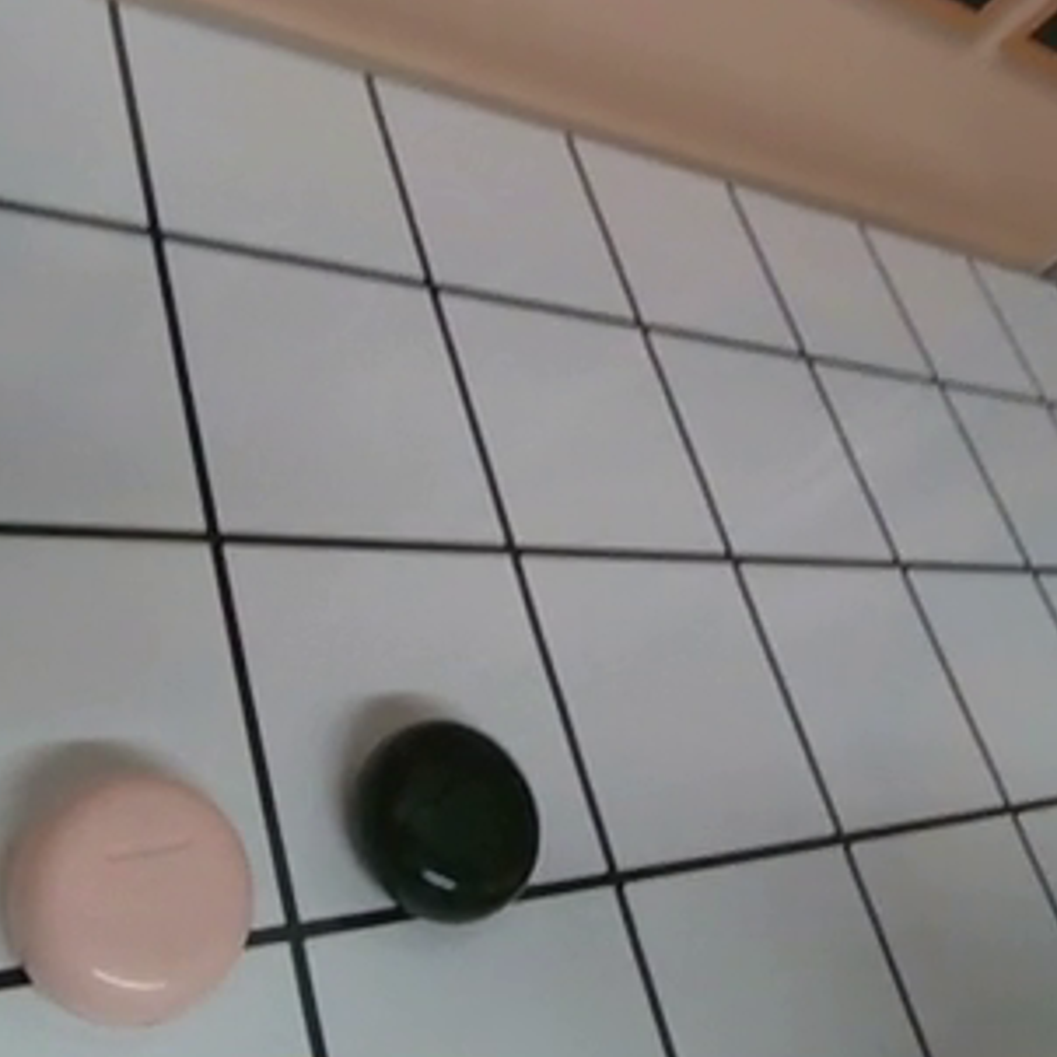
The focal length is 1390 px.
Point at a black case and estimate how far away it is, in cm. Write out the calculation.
Location: (446, 817)
Opposite edges: (386, 739), (504, 904)
Span in the image = √((504 − 386)² + (904 − 739)²) = 203 px
True span ≈ 4.8 cm
Distance from the camera = focal length × true span ÷ span in the image = 1390 × 4.8 ÷ 203 = 32.9 cm
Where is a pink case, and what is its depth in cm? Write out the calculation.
Location: (131, 883)
Opposite edges: (24, 966), (239, 841)
Span in the image = √((239 − 24)² + (966 − 841)²) = 249 px
True span ≈ 4.7 cm
Distance from the camera = focal length × true span ÷ span in the image = 1390 × 4.7 ÷ 249 = 26.2 cm
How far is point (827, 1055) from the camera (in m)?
0.386
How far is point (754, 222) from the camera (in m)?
0.641
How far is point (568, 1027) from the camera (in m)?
0.340
